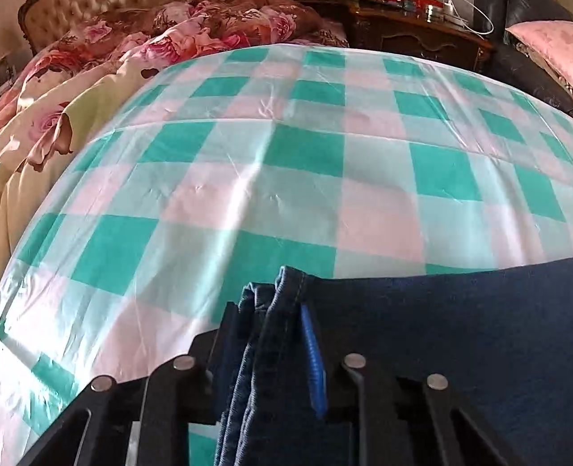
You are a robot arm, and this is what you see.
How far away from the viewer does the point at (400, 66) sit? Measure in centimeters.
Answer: 31.6 centimetres, roughly.
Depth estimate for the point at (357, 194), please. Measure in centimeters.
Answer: I'd say 17.9 centimetres.
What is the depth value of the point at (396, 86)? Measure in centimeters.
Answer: Looks like 27.8 centimetres.
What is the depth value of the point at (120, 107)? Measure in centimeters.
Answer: That's 31.9 centimetres.
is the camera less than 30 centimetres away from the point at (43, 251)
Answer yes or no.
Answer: Yes
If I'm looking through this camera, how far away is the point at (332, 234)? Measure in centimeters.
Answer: The camera is 16.0 centimetres from the point at (332, 234).
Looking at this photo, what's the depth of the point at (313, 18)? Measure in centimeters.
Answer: That's 74.3 centimetres.
